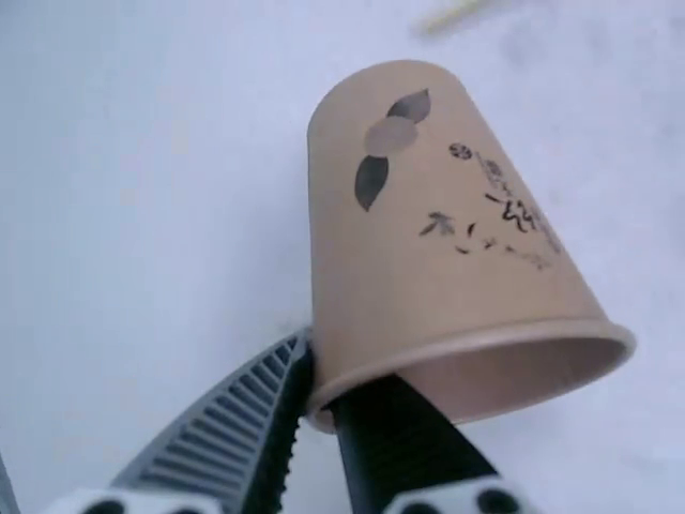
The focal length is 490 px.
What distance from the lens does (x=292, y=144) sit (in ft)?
0.616

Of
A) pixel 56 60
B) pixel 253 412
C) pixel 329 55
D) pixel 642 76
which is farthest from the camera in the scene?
pixel 56 60

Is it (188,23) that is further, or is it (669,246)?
(188,23)

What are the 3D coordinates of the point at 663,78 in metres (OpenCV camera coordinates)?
(0.090, -0.047, 0.132)

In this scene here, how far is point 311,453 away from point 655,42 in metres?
0.186

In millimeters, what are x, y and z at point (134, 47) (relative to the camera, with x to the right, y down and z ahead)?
(-89, -92, 221)

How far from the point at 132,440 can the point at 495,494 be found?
0.232m

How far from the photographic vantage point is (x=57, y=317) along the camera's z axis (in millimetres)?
277

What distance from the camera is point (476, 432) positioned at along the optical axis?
172mm

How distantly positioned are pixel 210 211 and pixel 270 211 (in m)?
0.031

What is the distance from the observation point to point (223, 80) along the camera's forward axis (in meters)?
0.199

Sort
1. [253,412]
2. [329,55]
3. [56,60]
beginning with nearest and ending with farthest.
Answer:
[253,412], [329,55], [56,60]

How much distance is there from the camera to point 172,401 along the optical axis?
9.50 inches

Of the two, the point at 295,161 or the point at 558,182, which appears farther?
the point at 295,161

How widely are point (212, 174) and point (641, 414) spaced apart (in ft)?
0.581

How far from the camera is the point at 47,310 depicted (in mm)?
280

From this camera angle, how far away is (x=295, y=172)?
189 millimetres

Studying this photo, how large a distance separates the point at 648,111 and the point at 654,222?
31mm

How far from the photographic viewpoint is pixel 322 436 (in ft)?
0.657

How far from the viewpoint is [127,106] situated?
0.228 metres

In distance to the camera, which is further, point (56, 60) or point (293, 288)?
point (56, 60)

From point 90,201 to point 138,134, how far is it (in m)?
0.050

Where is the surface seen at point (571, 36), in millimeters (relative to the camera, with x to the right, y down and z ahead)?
(69, -61, 140)
